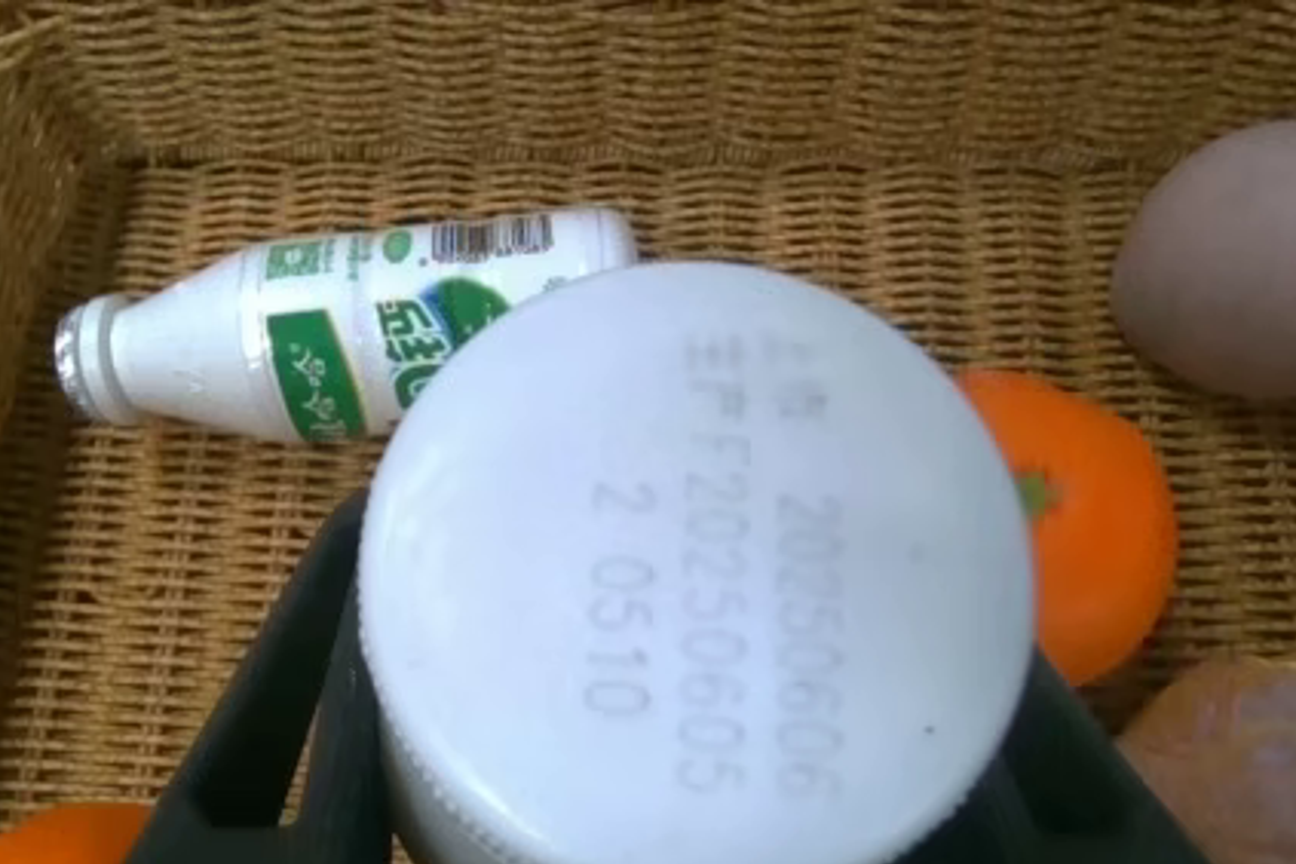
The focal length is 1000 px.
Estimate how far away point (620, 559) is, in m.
0.08
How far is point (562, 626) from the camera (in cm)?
7.4
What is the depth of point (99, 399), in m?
0.26
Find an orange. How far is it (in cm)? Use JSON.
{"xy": [1083, 458], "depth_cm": 20.5}
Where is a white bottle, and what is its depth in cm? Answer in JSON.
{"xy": [286, 350], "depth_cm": 23.9}
